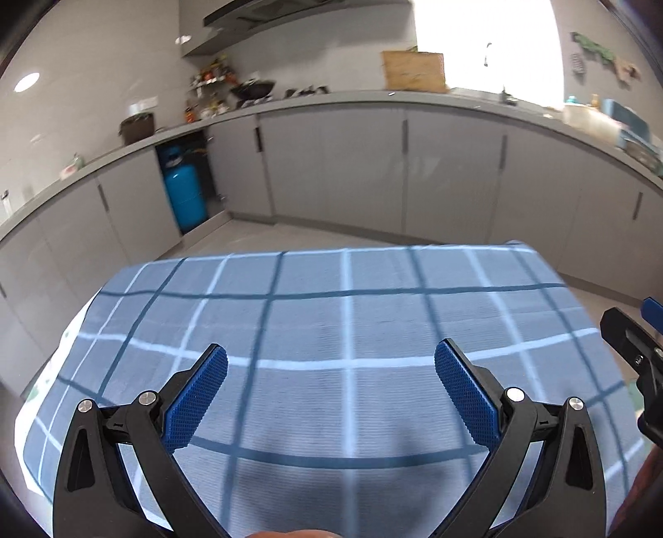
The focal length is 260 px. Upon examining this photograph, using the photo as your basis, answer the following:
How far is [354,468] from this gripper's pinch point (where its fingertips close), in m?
0.139

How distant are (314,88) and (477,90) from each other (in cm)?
101.1

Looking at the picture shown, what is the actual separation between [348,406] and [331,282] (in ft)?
0.607

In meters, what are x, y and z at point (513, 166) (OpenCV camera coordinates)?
(0.778, -0.443, 0.804)

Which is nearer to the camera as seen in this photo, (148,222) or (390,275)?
(390,275)

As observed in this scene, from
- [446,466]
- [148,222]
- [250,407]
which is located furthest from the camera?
[148,222]

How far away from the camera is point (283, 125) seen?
1.200 m

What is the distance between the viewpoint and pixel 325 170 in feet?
4.131

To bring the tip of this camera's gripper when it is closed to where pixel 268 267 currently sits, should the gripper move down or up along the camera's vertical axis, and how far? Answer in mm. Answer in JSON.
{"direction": "up", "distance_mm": 41}

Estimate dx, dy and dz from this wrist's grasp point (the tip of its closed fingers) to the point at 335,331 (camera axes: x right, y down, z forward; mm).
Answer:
(9, 35, 164)

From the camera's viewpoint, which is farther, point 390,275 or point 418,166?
point 418,166

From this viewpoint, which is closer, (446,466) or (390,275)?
(446,466)

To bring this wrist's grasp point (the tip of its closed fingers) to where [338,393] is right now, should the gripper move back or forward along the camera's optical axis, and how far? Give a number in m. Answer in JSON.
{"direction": "forward", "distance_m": 0.101}

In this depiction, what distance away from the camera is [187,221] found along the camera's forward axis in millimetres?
1597

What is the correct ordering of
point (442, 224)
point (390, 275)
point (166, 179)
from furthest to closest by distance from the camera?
point (166, 179) > point (442, 224) > point (390, 275)

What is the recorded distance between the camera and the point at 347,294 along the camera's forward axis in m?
0.341

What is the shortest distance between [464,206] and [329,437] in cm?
113.1

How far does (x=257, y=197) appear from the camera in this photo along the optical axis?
158.9 cm

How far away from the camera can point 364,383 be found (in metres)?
0.237

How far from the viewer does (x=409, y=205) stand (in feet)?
3.830

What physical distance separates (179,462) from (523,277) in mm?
531

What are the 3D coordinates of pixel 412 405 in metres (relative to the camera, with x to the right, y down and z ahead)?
(0.081, 0.129, 0.212)

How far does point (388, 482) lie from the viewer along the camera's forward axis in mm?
154

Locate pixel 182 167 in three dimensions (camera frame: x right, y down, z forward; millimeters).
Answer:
(-1020, -722, 1465)

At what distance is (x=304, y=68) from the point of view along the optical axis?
1427 millimetres

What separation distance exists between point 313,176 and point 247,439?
130.5 centimetres

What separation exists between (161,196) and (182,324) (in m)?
1.362
